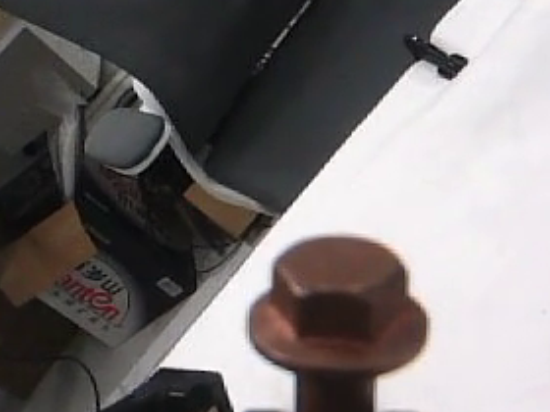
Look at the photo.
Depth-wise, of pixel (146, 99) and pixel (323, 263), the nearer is pixel (323, 263).
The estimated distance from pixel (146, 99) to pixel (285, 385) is 38 inches.
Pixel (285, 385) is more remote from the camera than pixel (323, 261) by 21 inches.
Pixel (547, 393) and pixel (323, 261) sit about 17 inches from each other.
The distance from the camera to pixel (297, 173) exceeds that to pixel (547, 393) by 34 inches.
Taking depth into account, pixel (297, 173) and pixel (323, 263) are 50 inches apart.
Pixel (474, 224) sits 24 inches from the camera.
